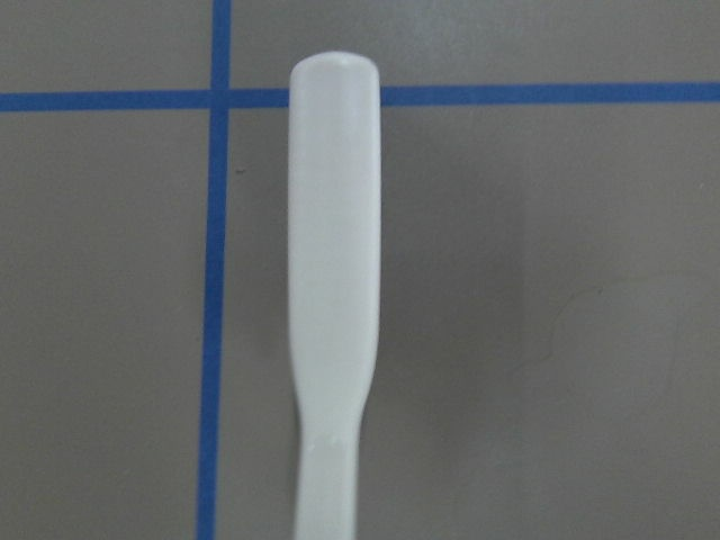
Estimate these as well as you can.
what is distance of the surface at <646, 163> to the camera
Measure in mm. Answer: 262
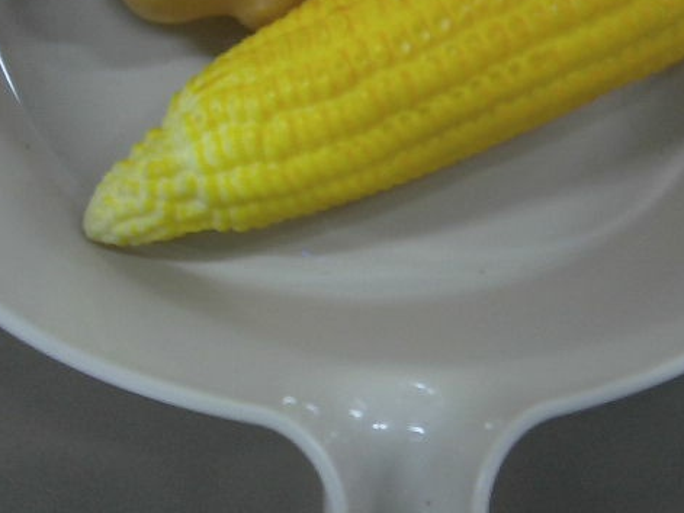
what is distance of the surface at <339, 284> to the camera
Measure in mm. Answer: 181
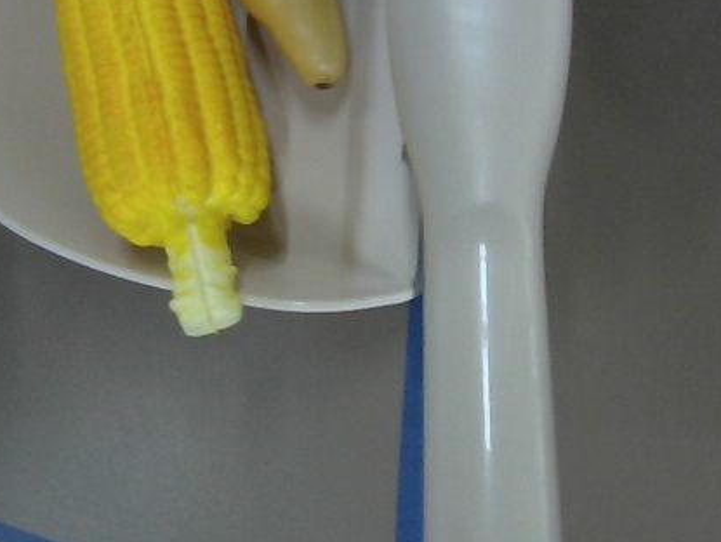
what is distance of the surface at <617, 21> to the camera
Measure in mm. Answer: 210
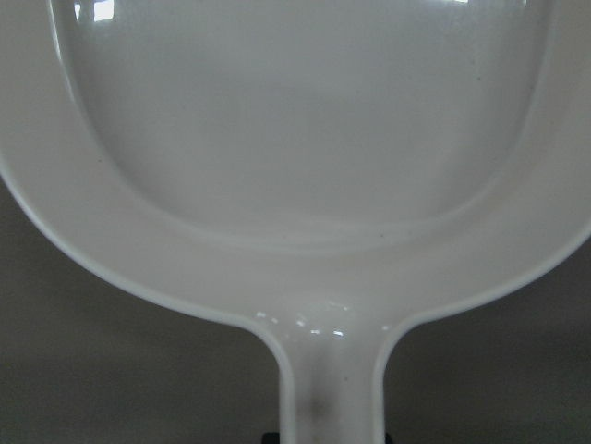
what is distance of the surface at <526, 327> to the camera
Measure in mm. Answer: 214
